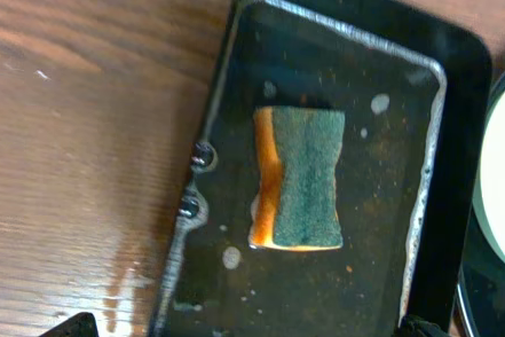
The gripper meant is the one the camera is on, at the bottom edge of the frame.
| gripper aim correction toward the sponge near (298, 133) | 3.2 centimeters right, 0.9 centimeters up. |
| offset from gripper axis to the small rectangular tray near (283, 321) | 2.5 centimeters right, 10.8 centimeters down. |
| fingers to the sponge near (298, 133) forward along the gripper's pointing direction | 15.7 centimeters. |
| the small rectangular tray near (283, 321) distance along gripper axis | 11.7 centimeters. |
